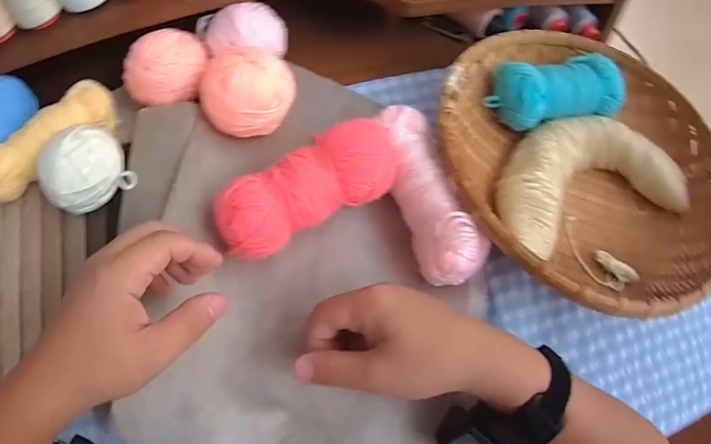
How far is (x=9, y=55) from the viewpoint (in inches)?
15.49

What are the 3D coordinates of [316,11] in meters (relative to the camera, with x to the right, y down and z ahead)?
(-0.035, -0.245, 0.530)

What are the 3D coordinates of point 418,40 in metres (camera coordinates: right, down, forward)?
(0.082, -0.208, 0.540)

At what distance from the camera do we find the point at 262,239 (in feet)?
1.120

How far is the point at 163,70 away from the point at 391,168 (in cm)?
21.9

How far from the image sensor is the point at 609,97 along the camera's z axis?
437 millimetres

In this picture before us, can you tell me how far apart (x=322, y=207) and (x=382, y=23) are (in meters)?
0.271

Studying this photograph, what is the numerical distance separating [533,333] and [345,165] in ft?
0.688

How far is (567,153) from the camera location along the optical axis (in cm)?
43.3

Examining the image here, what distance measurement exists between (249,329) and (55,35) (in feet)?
1.166

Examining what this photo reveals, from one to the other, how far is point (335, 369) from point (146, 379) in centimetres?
11.5

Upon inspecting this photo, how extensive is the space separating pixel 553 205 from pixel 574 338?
0.113 metres

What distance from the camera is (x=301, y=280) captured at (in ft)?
1.204

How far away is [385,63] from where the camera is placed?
0.539 m

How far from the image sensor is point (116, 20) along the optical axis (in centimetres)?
40.3

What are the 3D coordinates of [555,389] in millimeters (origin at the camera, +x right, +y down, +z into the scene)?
(134, 103, 281)

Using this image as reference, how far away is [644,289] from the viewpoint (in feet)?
1.251

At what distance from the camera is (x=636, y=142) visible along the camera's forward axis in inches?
16.91
